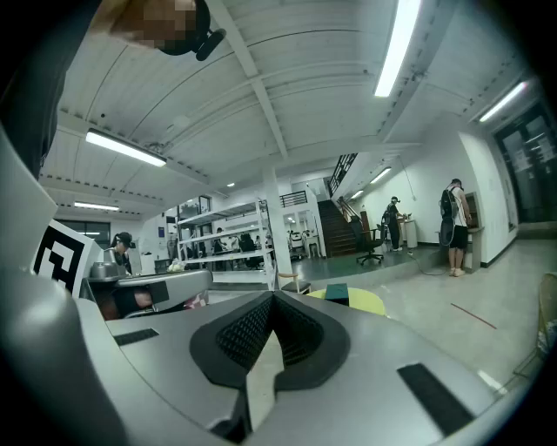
Q: Give me the depth of the spot at pixel x=238, y=107. In metres, please. Digits only.
A: 1.25
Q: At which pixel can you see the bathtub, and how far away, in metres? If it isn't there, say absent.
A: absent
Q: Is a yellow table visible?
A: Yes
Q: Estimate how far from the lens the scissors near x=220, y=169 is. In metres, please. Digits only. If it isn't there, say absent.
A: absent
